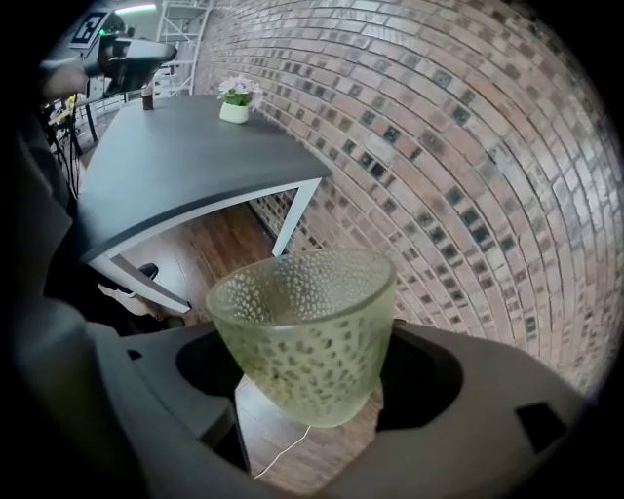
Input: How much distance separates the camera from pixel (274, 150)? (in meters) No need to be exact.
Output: 0.47 meters
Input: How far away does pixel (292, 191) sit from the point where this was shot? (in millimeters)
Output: 772 millimeters
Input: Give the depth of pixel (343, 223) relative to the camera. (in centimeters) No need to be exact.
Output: 64 centimeters
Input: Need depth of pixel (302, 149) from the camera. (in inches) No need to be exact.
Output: 22 inches
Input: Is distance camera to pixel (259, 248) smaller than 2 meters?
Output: yep
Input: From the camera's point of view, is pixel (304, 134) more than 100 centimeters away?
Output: nope
